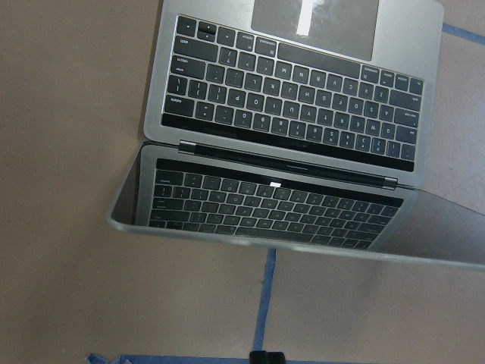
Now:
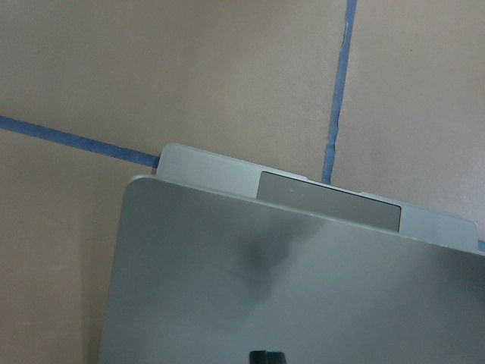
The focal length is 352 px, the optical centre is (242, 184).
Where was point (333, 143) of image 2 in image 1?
out of view
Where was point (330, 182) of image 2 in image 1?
out of view
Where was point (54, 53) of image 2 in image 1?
out of view
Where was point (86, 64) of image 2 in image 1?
out of view
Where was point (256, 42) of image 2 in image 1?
out of view
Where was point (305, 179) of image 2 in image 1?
out of view
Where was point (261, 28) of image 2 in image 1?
out of view
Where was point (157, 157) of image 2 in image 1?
out of view
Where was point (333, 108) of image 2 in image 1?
out of view
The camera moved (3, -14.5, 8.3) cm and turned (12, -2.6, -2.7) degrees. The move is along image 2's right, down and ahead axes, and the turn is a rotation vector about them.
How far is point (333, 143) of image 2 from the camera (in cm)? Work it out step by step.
In image 1: out of view, so can't triangulate
Depth ≈ 33.4 cm
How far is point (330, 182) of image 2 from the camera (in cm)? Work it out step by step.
In image 1: out of view, so can't triangulate
Depth ≈ 32.6 cm
